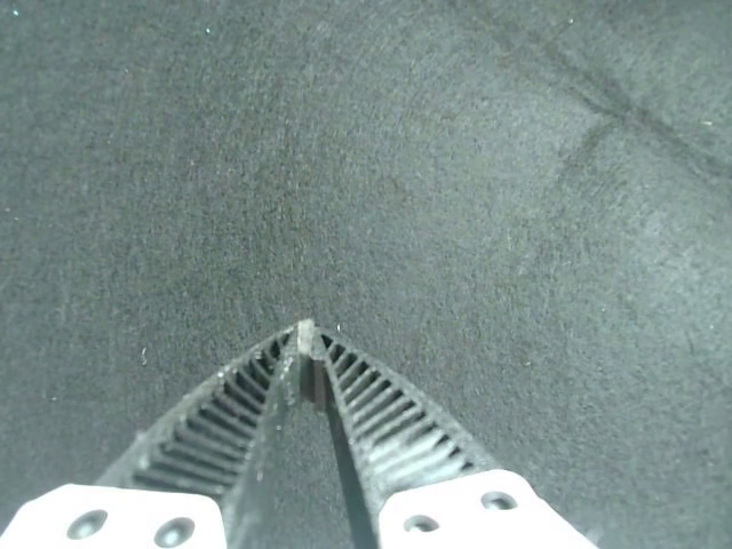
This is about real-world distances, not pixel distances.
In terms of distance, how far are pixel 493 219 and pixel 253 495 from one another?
4.73 inches

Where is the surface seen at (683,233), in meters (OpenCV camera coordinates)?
(0.109, -0.011, 0.173)

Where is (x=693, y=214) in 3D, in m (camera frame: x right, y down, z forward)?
(0.114, -0.018, 0.175)

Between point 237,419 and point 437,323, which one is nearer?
point 237,419

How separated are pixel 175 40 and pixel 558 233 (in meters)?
0.157

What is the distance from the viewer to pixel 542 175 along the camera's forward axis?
0.588 ft

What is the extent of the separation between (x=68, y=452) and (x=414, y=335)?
11.3cm

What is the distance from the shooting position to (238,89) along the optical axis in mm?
192

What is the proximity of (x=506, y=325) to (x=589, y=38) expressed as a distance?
0.371ft

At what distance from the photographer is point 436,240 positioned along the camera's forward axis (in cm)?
17.1

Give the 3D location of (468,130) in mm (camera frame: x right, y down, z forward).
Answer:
(39, -47, 181)

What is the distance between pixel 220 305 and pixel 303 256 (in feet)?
0.105

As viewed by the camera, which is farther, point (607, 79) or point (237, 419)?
point (607, 79)

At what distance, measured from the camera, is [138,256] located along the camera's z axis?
0.580ft

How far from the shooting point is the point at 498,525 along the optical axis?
0.244 feet

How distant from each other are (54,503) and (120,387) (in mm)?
100

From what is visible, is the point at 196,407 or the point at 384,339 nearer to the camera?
the point at 196,407

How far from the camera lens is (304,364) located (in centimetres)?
11.9

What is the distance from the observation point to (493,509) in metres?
0.077

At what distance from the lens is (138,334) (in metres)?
0.170

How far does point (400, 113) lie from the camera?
183 millimetres
